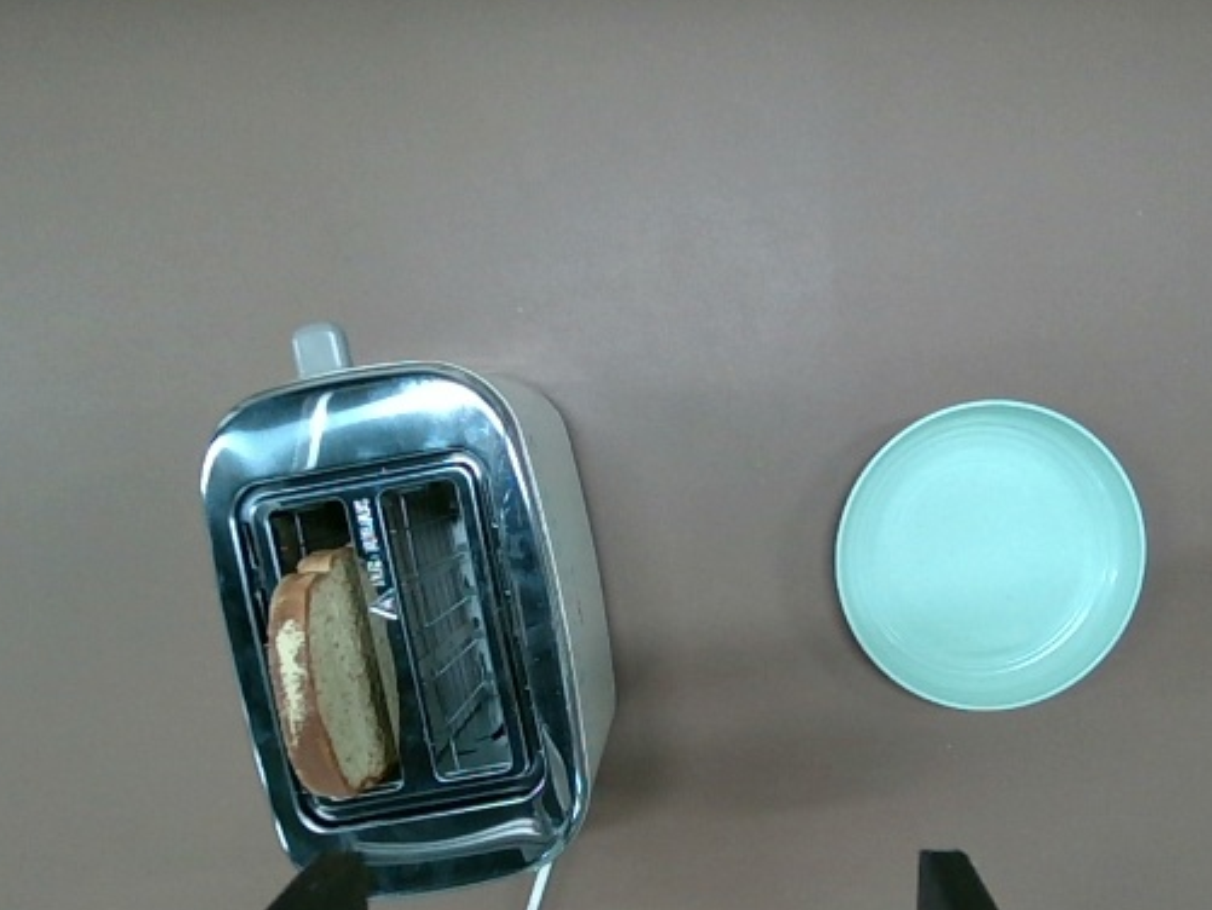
Q1. Pretend the robot grabs the mint-green plate located at <990, 536> and brings it to the bread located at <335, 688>. Does the gripper carry it left or right in the frame?
1: left
2: right
A1. 1

Q2. To reach the mint-green plate located at <990, 536>, does the toaster need to go left or right, judging by the image?
1: left
2: right
A2. 2

Q3. Is the mint-green plate located at <990, 536> too big across to fit between gripper fingers set to 40 centimeters?
1: No
2: Yes
A3. 1

Q4. Which direction on screen, down or up, brings the mint-green plate located at <990, 536> to the bread?
1: up
2: down
A4. 2

Q5. If the mint-green plate located at <990, 536> stays put, does the bread need a nudge closer to the camera or farther from the camera to meet it?
1: farther
2: closer
A5. 1

Q6. Picture-wise, does getting the toaster to the bread require moving it down or up?
1: up
2: down
A6. 2

